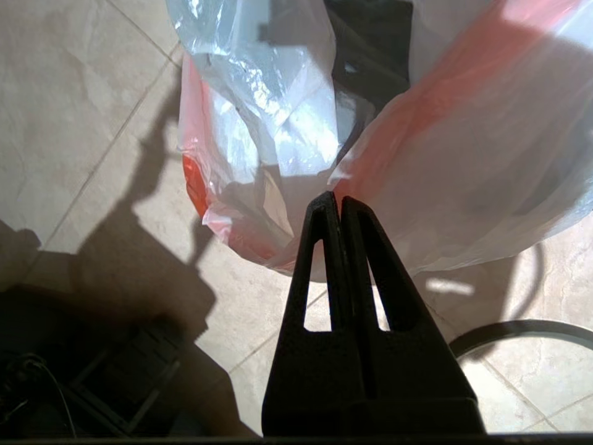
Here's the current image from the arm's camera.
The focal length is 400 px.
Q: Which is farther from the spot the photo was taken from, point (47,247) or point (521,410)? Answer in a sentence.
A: I'd go with point (47,247).
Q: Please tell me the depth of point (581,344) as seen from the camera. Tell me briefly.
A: Roughly 42.5 cm from the viewpoint.
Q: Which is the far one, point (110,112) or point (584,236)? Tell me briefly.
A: Farther: point (110,112)
